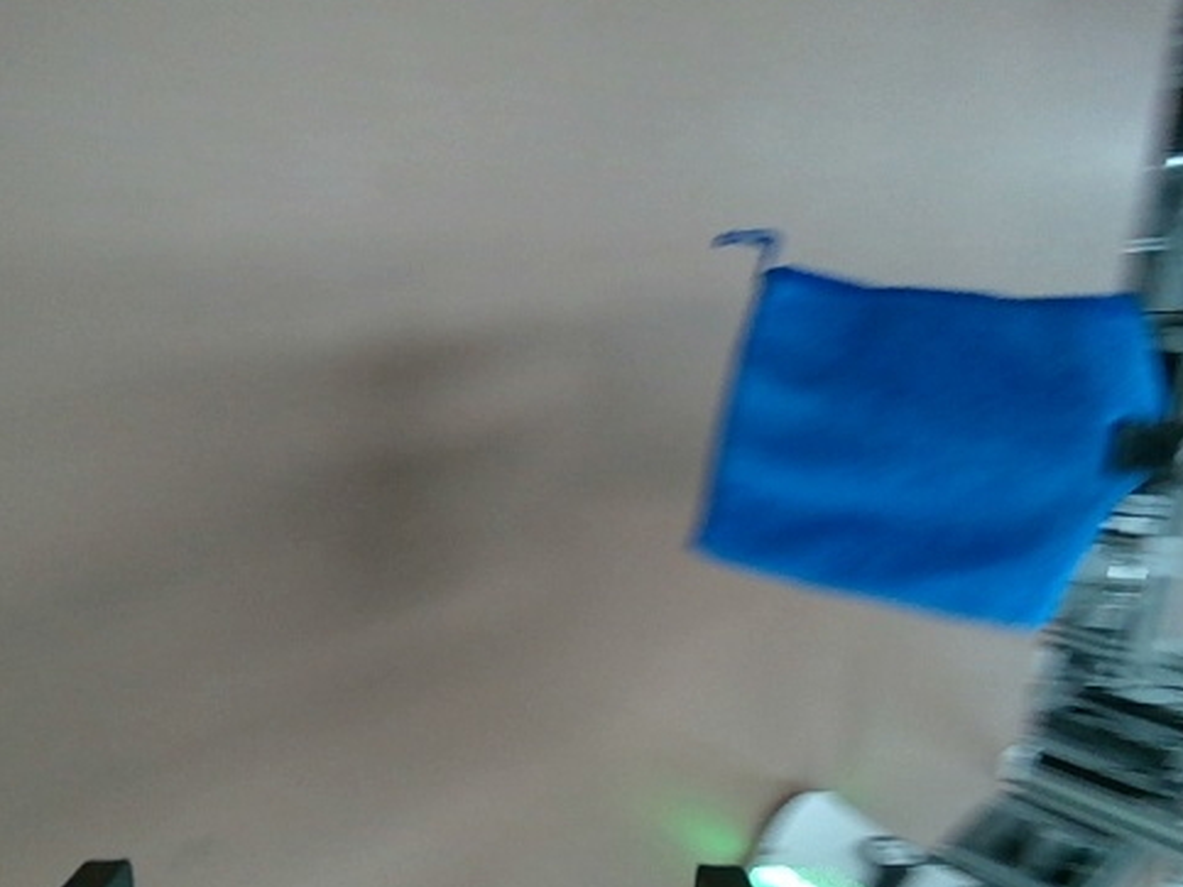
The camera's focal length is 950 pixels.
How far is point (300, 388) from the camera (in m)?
0.540
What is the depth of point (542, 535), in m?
0.699
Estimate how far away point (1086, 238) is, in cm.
123.8
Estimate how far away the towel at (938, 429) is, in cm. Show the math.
Real span ≈ 15.7 cm
Opposite edges: (900, 602), (969, 293)
Apparent span = sqrt((969 - 900)^2 + (602 - 293)^2) = 317 px
Depth = focal length * real span / apparent span = 950 * 15.7 / 317 = 47.1 cm
